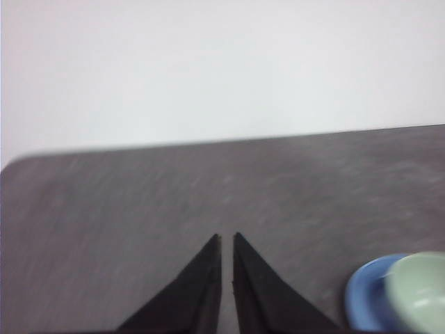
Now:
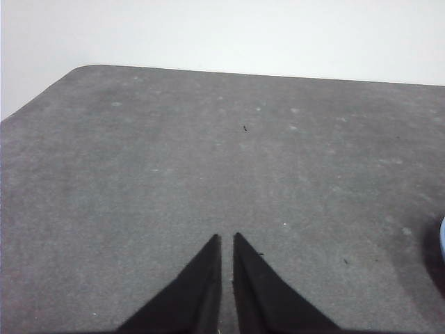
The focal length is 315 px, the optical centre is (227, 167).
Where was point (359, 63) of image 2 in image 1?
[276, 123]
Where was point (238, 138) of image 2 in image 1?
[179, 222]
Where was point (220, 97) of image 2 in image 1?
[159, 176]
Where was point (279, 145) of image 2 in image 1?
[216, 222]
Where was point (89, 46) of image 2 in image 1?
[20, 141]
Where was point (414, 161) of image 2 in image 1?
[328, 217]
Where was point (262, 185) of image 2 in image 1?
hidden
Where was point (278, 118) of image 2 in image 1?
[213, 191]
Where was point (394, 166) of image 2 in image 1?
[313, 226]
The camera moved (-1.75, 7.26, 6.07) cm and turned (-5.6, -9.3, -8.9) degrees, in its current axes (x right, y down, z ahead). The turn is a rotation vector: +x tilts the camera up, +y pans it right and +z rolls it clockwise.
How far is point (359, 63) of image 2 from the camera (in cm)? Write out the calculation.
In image 1: (276, 123)
Lens distortion: small
With the camera's turn undone = (276, 123) rotated by (5.6, 9.3, 8.9) degrees = (341, 101)
Parallax in y = 101 - 63 = 38 px
Pixels from centre = 101 - 167 = -66 px
Depth = (focal length * move down - pixels from centre * move ahead) / parallax = (315 * 7.26 - (-66) * 6.07) / 38 = (2286.9 - (-400.62)) / 38 = 2687.52 / 38 = 70.7 cm
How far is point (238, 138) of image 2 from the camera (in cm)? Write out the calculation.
In image 1: (179, 222)
Lens distortion: small
With the camera's turn undone = (179, 222) rotated by (5.6, 9.3, 8.9) degrees = (225, 186)
Parallax in y = 186 - 138 = 48 px
Pixels from centre = 186 - 167 = 19 px
Depth = (focal length * move down - pixels from centre * move ahead) / parallax = (315 * 7.26 - 19 * 6.07) / 48 = (2286.9 - 115.33) / 48 = 2171.57 / 48 = 45.2 cm
